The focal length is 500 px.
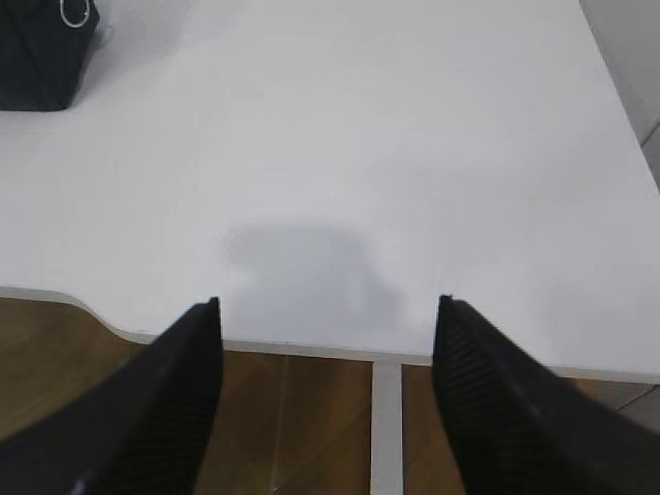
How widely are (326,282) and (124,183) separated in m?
0.176

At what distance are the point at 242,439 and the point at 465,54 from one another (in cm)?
79.6

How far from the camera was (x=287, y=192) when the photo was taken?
397mm

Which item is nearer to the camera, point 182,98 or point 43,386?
point 182,98

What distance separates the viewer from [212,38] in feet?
1.636

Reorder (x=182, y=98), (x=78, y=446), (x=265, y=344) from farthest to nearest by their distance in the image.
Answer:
1. (x=182, y=98)
2. (x=265, y=344)
3. (x=78, y=446)

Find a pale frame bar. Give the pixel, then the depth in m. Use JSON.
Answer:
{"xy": [387, 428], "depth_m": 0.986}

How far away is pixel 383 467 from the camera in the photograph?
94.7 cm

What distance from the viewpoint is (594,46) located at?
0.533 meters

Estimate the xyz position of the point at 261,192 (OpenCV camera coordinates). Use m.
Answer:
(-0.056, -0.029, 0.395)

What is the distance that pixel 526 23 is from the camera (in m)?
0.550

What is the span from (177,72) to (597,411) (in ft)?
1.523

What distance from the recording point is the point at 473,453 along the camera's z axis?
97 millimetres

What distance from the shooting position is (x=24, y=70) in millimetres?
396

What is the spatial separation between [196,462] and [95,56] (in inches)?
18.32

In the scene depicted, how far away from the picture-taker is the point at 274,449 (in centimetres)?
96.2

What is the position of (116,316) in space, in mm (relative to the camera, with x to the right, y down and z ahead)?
(-140, 56, 330)

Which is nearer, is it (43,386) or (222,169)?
(222,169)
